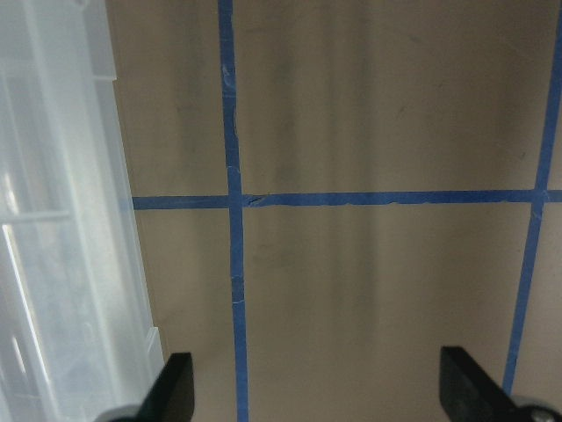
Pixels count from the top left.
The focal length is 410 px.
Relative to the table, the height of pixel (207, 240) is 0 cm.
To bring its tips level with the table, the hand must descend 16 cm.
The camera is 30 cm above the table.
